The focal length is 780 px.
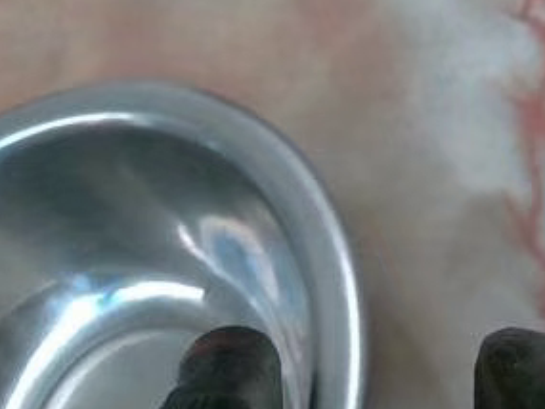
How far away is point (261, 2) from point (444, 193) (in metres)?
0.086

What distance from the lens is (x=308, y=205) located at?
117 mm

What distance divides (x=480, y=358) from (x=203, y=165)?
5.9 centimetres

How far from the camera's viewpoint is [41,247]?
6.37 inches

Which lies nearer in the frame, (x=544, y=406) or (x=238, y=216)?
(x=544, y=406)

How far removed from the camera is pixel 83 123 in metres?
0.144

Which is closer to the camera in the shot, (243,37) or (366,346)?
(366,346)

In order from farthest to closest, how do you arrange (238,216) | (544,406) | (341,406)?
(238,216)
(341,406)
(544,406)

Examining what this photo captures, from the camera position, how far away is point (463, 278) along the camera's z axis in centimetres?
14.5

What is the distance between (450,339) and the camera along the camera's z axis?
0.139 meters

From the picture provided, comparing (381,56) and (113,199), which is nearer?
(113,199)

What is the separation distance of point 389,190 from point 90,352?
72 mm

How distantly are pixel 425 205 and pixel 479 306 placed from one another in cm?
2.6

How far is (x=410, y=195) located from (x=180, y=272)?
5.0 cm

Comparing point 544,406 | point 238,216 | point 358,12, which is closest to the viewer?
point 544,406

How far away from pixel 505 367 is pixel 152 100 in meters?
0.080

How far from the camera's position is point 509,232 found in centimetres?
14.7

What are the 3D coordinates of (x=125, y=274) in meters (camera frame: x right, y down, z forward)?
(-0.031, 0.015, 0.163)

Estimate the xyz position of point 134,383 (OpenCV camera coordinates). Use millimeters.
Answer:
(-28, 37, 157)

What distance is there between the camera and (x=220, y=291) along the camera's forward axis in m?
0.154

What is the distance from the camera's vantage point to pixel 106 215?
15.6 cm

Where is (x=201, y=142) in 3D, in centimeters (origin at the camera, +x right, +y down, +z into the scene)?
(-1.2, -1.0, 13.1)

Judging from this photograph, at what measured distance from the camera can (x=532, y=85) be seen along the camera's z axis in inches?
6.44
